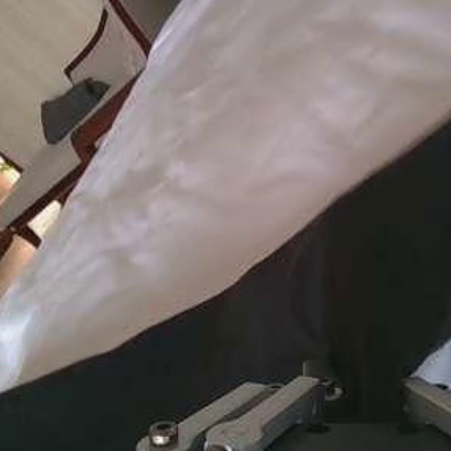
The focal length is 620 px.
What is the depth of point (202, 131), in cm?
68.0
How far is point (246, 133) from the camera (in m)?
0.580
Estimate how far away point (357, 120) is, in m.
0.464
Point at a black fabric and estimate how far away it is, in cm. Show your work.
Pixel: (63, 112)
Opposite edges: (43, 131), (94, 79)
Apparent size = sqrt((94 - 43)^2 + (131 - 79)^2) = 73 px
Physical size: about 44.4 cm
Distance = focal length * physical size / apparent size = 620 * 44.4 / 73 = 377.1 cm
